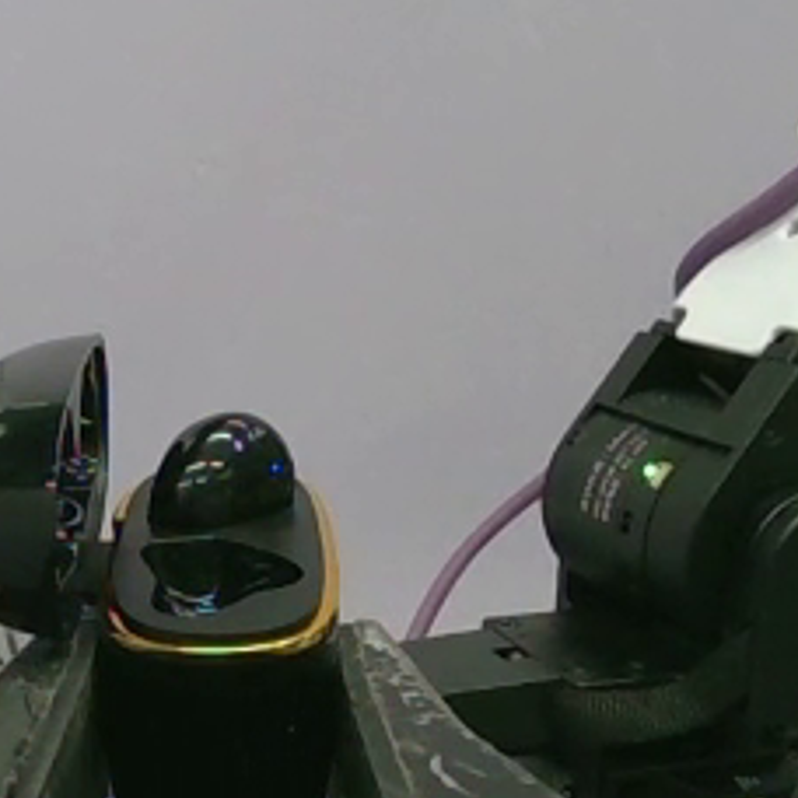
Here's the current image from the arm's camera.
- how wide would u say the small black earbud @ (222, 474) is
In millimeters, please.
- It's about 14 mm across.
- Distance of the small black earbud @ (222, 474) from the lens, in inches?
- The small black earbud @ (222, 474) sits about 5.4 in away.
